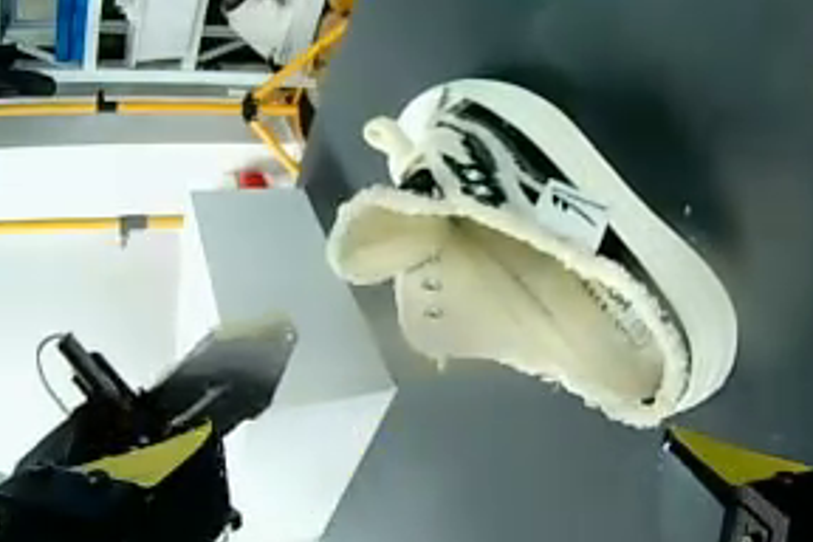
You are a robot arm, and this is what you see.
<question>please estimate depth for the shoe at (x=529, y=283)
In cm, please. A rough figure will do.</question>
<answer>Maybe 30cm.</answer>
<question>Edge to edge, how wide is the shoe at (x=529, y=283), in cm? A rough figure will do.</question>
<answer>Around 13cm, I'd say.</answer>
